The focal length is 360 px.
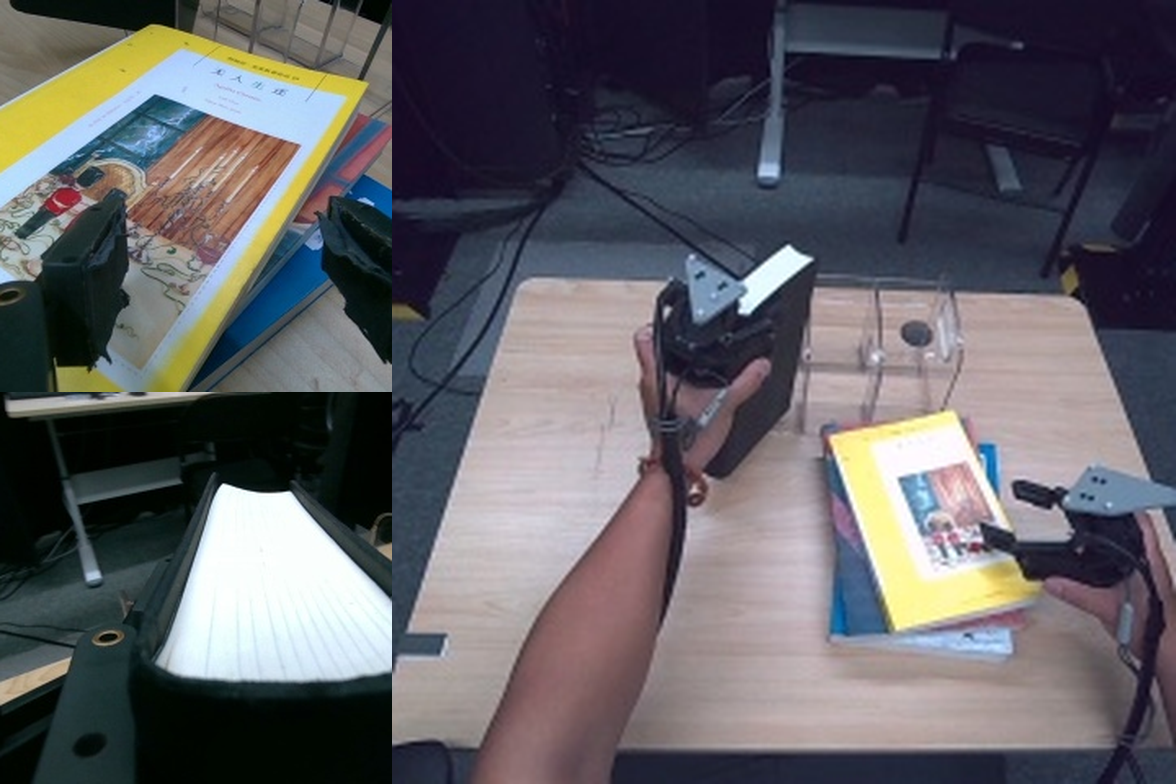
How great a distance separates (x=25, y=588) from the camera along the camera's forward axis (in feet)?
5.577

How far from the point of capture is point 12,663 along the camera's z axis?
4.349 ft

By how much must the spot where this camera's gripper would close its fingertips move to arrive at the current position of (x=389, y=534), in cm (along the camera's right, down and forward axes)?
(15.0, -5.0, 18.9)

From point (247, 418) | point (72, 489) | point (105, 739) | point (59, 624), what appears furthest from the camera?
point (72, 489)

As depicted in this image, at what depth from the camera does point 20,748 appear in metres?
0.065

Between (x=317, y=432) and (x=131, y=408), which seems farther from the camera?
(x=317, y=432)

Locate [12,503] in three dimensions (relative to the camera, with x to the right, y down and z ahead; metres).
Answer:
(-0.692, -0.321, 1.441)

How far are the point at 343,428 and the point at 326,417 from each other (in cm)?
44.7

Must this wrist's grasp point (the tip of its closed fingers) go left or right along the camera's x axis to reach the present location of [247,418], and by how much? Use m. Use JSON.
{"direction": "right", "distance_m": 0.162}

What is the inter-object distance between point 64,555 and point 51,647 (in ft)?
2.203

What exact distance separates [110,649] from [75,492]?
6.144 ft

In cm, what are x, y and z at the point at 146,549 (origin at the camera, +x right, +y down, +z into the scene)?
(-25.3, -20.2, 191.0)

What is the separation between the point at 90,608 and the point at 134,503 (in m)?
0.852

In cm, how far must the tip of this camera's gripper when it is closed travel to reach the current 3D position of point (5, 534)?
167.0

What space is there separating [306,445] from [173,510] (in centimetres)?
90.0

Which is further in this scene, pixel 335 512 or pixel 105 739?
pixel 335 512

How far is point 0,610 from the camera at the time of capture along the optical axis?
158.7 cm

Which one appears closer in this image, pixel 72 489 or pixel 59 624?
pixel 59 624

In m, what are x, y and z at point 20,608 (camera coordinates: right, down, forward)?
(-0.728, 0.085, 1.583)

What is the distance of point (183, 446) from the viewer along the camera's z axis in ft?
4.191

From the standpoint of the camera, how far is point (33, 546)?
1573mm

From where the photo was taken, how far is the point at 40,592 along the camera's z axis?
1.675 m

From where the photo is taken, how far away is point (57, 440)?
1607 millimetres

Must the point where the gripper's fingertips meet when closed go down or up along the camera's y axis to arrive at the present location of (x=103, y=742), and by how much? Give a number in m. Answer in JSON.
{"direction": "down", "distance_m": 0.022}

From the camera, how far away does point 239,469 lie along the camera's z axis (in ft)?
5.005

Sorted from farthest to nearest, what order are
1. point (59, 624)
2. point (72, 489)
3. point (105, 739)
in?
point (72, 489) → point (59, 624) → point (105, 739)

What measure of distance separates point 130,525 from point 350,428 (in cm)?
136.5
